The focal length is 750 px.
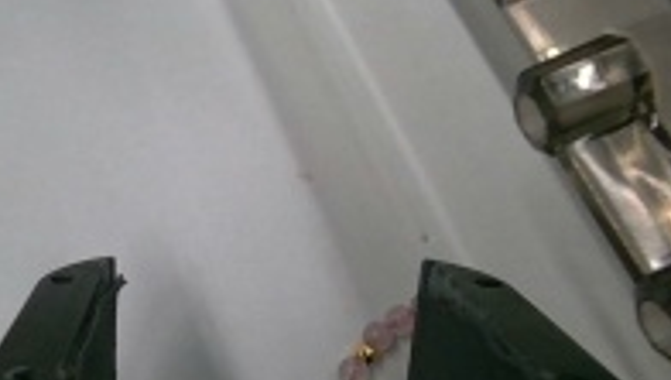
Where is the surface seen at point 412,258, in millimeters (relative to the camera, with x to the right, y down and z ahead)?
(12, 11, 124)

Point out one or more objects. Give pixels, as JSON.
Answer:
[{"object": "bracelet", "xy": [374, 371]}]

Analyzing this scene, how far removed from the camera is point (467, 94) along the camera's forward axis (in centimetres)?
13.9

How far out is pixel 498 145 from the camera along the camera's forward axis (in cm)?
13.5

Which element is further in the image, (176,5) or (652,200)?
(176,5)

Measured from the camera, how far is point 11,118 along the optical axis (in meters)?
0.13

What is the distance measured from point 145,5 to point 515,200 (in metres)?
0.08

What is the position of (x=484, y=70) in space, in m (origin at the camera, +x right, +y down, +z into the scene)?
(0.025, -0.021, 0.141)

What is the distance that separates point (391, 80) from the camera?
5.48 inches

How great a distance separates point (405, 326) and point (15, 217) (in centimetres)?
6.8

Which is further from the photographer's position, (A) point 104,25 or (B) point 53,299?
(A) point 104,25

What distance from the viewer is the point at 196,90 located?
0.14 metres

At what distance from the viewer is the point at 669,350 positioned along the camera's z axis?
0.253ft

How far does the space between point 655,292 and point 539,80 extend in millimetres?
25

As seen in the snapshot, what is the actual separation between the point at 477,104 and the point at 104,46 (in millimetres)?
69

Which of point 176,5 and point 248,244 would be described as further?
point 176,5

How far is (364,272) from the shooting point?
0.401 ft

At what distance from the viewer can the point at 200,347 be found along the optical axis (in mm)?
114
